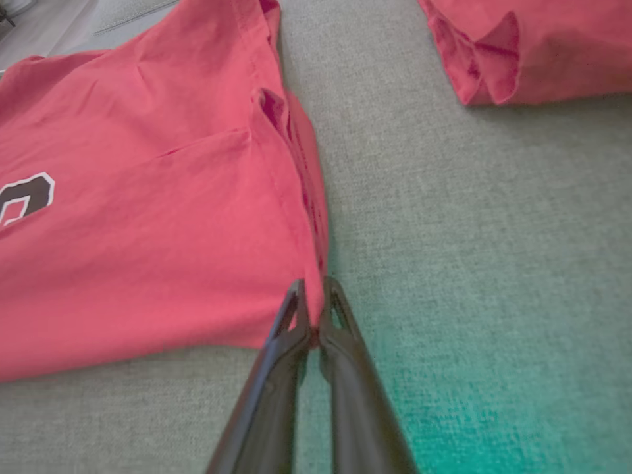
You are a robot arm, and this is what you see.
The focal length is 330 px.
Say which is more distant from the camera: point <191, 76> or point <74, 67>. point <74, 67>
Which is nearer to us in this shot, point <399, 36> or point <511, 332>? point <511, 332>
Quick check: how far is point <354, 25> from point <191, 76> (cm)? 9.4 cm
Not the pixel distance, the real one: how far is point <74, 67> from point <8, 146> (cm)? 6.9 cm
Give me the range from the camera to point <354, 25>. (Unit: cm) 18.9 cm
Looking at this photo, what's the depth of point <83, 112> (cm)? 19.1 cm
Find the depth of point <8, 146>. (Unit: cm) 19.7 cm
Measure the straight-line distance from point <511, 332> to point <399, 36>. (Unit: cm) 15.4 cm
